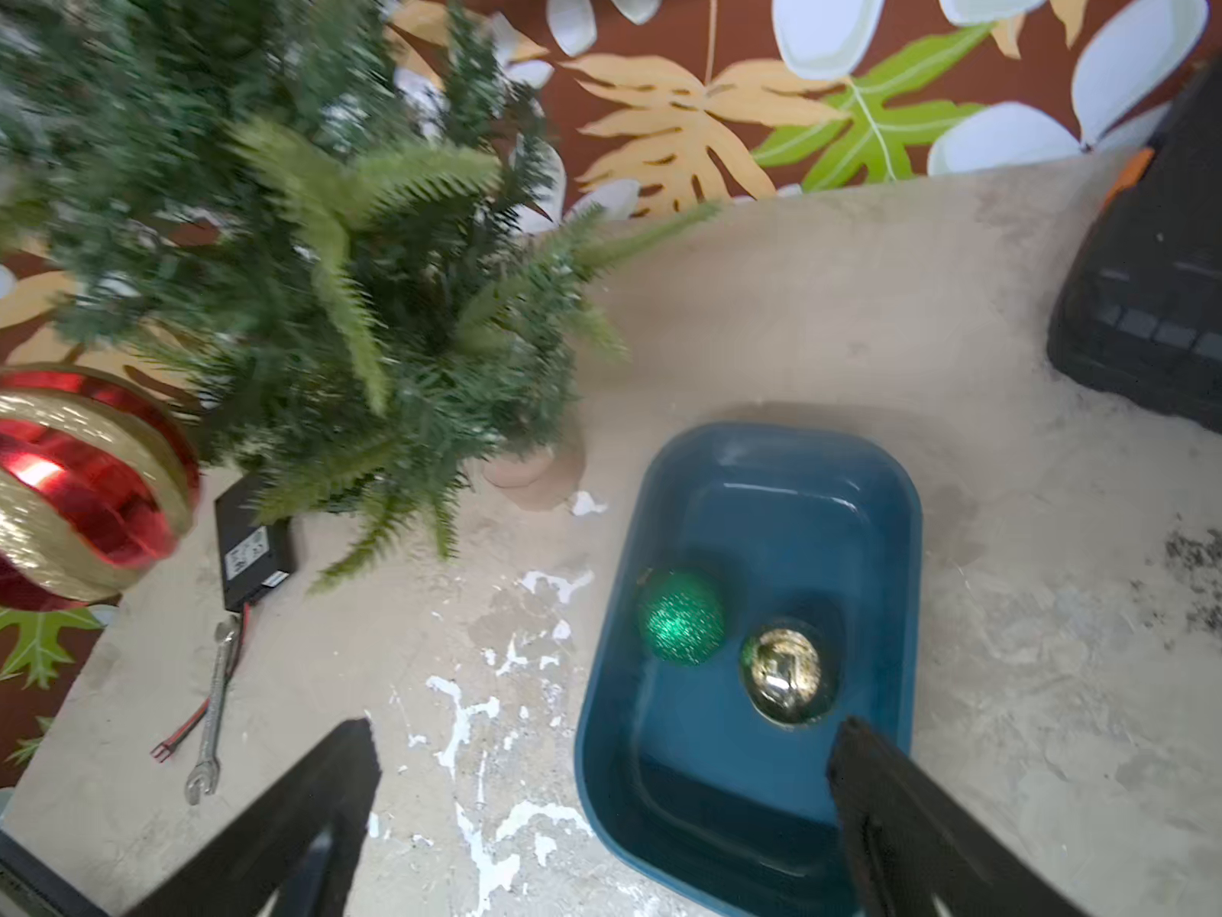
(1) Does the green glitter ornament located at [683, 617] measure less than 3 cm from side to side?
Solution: no
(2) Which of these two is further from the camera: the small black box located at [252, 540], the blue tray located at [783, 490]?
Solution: small black box
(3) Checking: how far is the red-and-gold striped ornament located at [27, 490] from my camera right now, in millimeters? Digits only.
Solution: 144
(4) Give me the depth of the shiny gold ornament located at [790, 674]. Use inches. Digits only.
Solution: 11.3
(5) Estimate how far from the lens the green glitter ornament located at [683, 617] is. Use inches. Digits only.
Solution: 12.4
